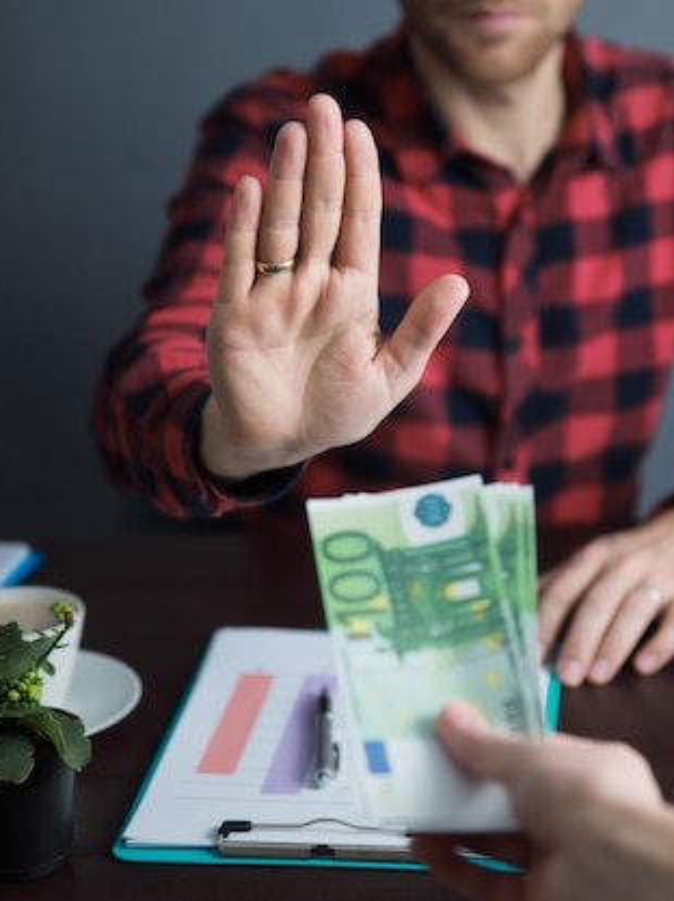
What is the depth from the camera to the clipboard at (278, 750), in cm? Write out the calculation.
Edges: (117, 859), (408, 862)
Physical size across the line of sight ≈ 20.4 cm
Size in the image = √((408 − 117)² + (862 − 859)²) = 291 px
Focal length ≈ 1420 px
Depth = focal length × physical size ÷ size in the image = 1420 × 20.4 ÷ 291 = 99.5 cm
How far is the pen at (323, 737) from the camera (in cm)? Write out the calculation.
Edges: (329, 687), (322, 787)
Physical size across the line of sight ≈ 7.2 cm
Size in the image = √((329 − 322)² + (787 − 687)²) = 100 px
Depth = focal length × physical size ÷ size in the image = 1420 × 7.2 ÷ 100 = 102.2 cm
